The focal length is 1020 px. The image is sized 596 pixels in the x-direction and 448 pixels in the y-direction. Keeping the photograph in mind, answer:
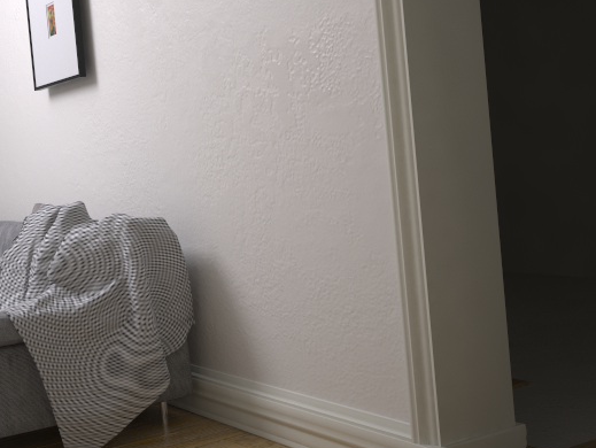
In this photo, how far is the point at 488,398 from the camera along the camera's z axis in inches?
110

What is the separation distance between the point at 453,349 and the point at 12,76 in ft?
10.8

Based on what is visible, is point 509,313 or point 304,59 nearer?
point 304,59

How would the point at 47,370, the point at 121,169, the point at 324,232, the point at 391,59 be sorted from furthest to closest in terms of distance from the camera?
the point at 121,169
the point at 47,370
the point at 324,232
the point at 391,59

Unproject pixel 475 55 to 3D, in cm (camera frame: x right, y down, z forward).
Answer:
(48, -45, 276)

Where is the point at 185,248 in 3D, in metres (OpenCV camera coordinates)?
(-0.42, 0.09, 3.77)

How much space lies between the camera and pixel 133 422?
3.76 meters

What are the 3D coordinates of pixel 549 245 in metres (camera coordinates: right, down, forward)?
(1.64, 0.14, 6.79)

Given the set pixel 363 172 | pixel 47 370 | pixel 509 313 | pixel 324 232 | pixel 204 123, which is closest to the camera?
pixel 363 172

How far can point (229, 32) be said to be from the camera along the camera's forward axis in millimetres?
3345

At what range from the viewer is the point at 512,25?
6.82 m

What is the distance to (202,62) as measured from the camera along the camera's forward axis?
351 centimetres

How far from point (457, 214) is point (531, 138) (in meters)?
4.27

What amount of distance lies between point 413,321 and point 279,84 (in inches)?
34.7

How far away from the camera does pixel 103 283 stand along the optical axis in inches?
137

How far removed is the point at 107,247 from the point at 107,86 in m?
0.97

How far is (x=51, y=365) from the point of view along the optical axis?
10.8ft

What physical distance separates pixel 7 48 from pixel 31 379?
96.0 inches

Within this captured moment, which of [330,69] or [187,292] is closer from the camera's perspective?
[330,69]

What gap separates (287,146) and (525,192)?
408 centimetres

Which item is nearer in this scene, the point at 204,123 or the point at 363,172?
the point at 363,172

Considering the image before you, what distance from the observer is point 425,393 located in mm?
2719

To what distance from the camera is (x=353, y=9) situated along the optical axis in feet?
9.17
